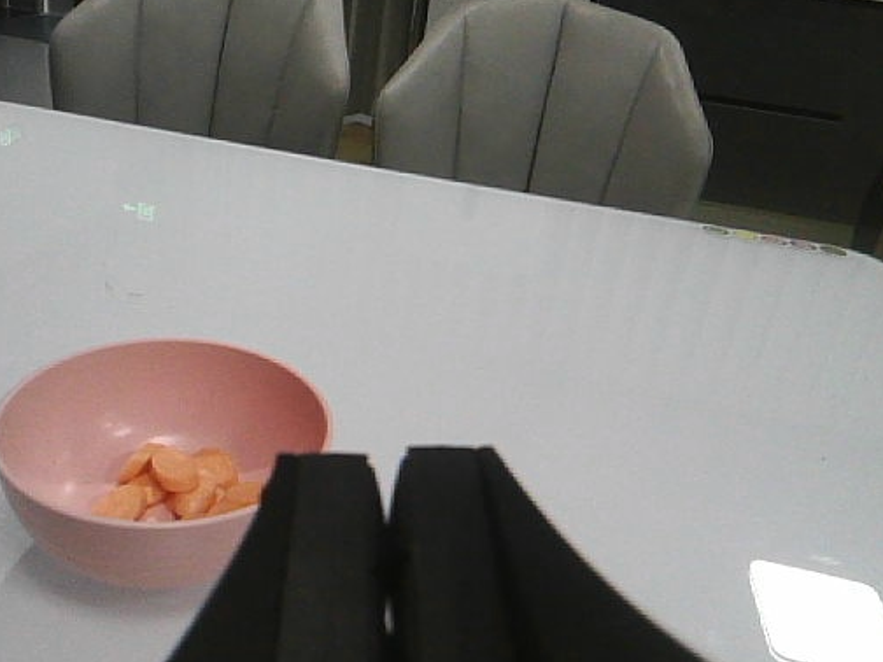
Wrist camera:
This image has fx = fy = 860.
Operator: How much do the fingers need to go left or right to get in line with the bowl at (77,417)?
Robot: It's 13 cm left.
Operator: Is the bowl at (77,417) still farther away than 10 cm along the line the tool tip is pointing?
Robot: yes
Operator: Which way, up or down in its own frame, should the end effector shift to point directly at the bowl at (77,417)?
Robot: It's down.
